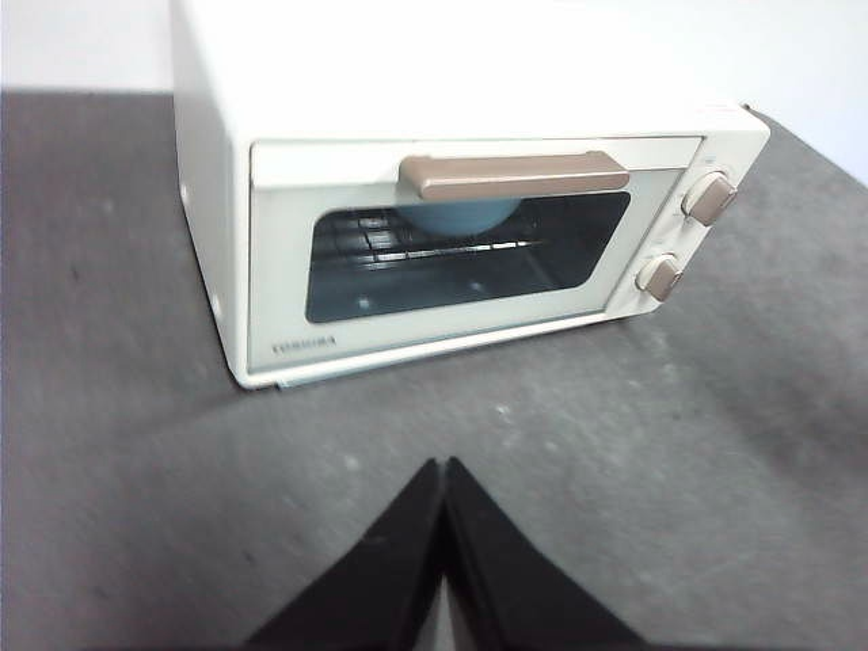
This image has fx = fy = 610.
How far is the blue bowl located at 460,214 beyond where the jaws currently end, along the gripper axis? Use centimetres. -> Around 29.8 centimetres.
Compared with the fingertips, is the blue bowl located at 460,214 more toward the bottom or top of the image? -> Top.
